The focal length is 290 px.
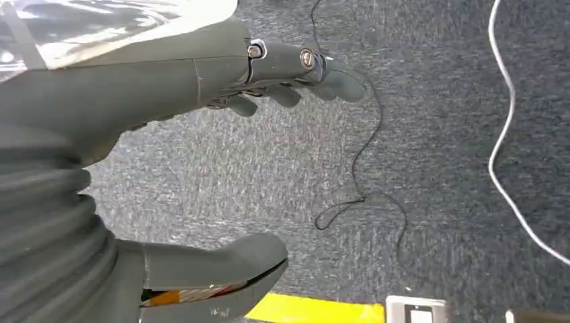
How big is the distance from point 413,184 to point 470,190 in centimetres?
11.9

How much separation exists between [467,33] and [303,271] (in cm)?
76.7

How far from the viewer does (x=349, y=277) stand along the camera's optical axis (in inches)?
26.22

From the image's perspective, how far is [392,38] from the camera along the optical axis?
84.5 cm

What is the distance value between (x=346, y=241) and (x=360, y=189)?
0.133 meters

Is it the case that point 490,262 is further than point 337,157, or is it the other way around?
point 337,157

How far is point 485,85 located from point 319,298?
663 mm

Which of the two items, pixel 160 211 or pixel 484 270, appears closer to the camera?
pixel 484 270

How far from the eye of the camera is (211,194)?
86.7cm

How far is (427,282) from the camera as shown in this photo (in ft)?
2.007

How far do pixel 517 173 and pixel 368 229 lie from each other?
13.63 inches

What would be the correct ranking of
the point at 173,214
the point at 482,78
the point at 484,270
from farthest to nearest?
the point at 173,214 → the point at 482,78 → the point at 484,270

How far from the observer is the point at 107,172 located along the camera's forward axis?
1035 millimetres

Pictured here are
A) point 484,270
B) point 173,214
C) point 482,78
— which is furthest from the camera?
point 173,214

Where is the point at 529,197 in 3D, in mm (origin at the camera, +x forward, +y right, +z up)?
(604, 508, -72)

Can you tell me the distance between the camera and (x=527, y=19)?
73.5cm

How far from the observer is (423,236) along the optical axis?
2.114 ft

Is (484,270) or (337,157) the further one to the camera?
(337,157)

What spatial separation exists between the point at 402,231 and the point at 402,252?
47mm

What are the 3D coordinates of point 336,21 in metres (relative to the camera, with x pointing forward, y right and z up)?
(0.928, 0.149, 0.458)

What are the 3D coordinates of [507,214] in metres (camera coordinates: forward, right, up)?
(0.606, 0.463, -0.108)

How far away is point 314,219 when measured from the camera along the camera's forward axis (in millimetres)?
740

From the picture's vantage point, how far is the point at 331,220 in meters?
0.725
